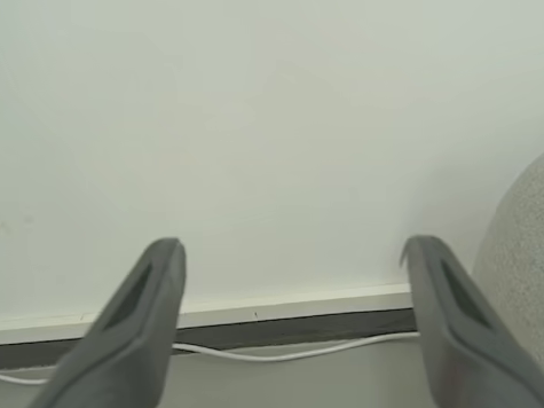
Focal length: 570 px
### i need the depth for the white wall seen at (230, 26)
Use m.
approx. 0.440 m

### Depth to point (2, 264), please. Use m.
approx. 0.582 m

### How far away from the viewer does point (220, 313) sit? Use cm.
approx. 59.4 cm

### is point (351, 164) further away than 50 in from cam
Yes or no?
no

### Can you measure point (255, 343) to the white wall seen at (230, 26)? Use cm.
approx. 33.3 cm

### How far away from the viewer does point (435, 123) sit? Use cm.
approx. 47.8 cm

